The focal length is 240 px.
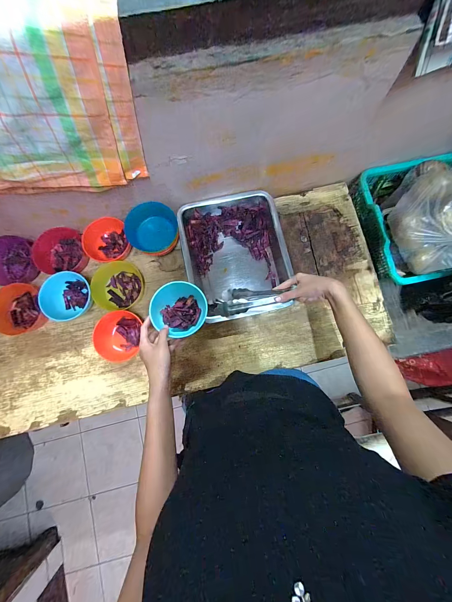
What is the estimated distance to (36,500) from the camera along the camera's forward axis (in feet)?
3.646

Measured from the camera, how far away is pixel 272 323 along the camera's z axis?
0.580 m

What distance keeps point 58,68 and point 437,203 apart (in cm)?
66.3

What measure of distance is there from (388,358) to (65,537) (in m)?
1.537

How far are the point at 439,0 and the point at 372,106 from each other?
0.442ft

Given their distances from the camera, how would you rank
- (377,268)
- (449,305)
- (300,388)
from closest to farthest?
1. (300,388)
2. (449,305)
3. (377,268)

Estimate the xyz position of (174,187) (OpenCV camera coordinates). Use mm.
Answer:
(-111, -244, 516)

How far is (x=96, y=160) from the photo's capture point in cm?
38.7

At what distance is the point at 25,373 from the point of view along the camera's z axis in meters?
0.550

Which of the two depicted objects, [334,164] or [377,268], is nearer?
[334,164]

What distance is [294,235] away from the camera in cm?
62.1

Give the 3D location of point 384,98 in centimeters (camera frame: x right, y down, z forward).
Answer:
(27.5, -35.3, 41.7)

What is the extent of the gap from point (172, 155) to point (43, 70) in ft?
0.651

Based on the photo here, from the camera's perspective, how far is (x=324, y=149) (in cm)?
52.2

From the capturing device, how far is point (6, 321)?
543mm

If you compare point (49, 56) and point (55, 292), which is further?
point (55, 292)

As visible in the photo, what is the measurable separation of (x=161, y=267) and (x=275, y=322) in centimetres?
31.4

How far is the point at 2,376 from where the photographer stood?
1.785 ft

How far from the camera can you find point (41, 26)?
0.825ft

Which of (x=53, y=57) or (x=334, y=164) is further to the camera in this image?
(x=334, y=164)

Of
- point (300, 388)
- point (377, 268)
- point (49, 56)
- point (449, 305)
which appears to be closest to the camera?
point (49, 56)

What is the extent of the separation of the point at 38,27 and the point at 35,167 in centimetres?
17.9

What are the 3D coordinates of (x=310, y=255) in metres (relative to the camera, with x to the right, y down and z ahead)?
(0.215, -0.116, 0.612)
